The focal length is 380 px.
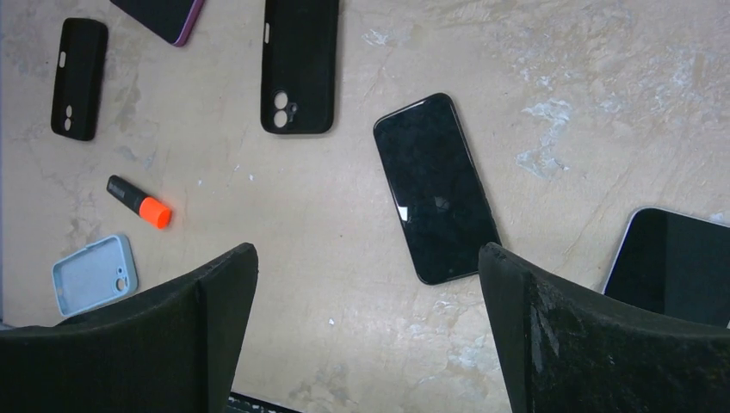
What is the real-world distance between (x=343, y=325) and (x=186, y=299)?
26.7 cm

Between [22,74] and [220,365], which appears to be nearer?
[220,365]

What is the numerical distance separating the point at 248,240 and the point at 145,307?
0.312m

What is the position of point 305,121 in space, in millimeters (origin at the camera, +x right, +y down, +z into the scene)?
(-62, -85, 349)

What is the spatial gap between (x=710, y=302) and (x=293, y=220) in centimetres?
32.3

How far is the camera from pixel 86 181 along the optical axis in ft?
1.594

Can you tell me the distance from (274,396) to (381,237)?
0.670 ft

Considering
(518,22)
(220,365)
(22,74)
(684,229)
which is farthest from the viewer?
(22,74)

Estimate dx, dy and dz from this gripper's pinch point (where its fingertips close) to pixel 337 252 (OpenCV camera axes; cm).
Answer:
(-3.0, 2.1, 19.6)

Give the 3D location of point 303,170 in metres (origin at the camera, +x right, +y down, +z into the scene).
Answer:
(-0.065, -0.040, 0.357)

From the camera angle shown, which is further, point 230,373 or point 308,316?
point 308,316

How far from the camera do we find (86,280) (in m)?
0.487

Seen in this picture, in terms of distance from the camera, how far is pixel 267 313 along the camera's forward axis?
0.379 m

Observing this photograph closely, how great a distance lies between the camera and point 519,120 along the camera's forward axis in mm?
283

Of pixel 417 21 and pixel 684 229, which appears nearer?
pixel 684 229

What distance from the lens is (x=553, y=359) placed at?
8.9 cm

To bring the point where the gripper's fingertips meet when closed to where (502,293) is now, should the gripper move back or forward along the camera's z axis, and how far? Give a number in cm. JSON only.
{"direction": "back", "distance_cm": 2.7}

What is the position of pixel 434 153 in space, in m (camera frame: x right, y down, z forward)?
(0.050, -0.048, 0.301)

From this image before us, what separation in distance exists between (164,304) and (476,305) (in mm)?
256

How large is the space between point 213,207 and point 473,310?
28.5 centimetres

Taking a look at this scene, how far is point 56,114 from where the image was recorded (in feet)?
1.624

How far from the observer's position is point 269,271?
0.376 m

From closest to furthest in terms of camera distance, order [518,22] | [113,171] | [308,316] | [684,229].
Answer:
[684,229], [518,22], [308,316], [113,171]

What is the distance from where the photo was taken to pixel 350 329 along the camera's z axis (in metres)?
0.342

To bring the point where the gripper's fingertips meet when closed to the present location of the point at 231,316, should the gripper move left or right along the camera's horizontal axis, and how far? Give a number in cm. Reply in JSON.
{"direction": "left", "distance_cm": 4.4}

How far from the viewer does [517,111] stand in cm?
28.3

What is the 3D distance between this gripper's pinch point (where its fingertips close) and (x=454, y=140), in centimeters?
17.5
